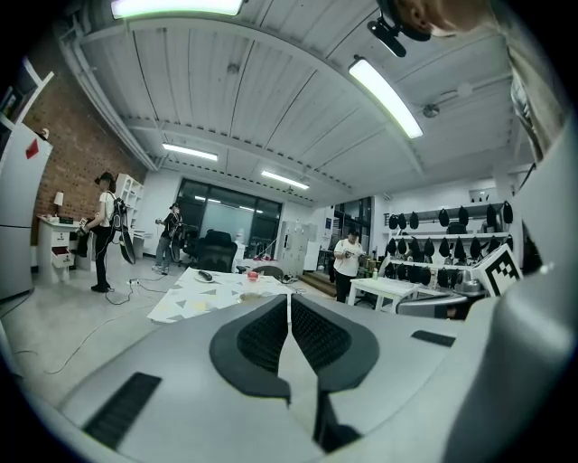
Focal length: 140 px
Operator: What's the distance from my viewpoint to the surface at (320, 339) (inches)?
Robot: 2.6 inches
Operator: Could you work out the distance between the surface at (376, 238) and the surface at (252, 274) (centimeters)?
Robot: 683.0 centimeters
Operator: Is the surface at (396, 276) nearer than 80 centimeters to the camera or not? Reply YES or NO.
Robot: NO
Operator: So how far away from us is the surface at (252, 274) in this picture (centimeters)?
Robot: 93.8 centimeters
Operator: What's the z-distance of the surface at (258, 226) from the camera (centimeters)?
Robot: 468.2 centimeters
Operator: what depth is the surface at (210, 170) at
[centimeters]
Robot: 371.2 centimeters
